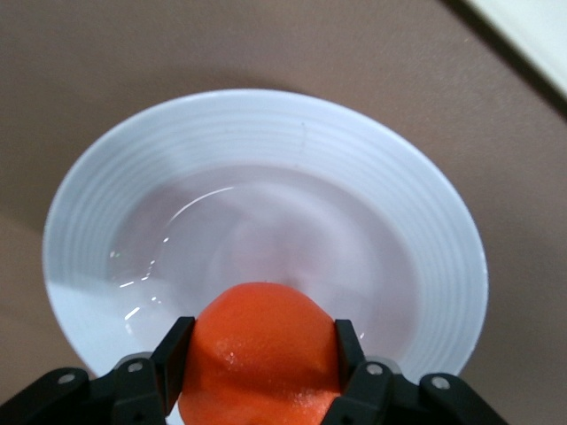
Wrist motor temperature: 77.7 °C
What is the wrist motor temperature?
The wrist motor temperature is 77.7 °C.
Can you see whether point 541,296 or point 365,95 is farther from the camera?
Point 541,296
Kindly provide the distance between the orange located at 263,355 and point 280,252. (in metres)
0.063m
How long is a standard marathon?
About 42.2 kilometres.
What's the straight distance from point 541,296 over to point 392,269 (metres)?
0.090m
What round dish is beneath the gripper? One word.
Plate
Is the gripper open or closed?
It is partly open, with its fingers around an orange object.
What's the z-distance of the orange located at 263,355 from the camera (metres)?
0.127m
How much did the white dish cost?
Can't tell from the photo.
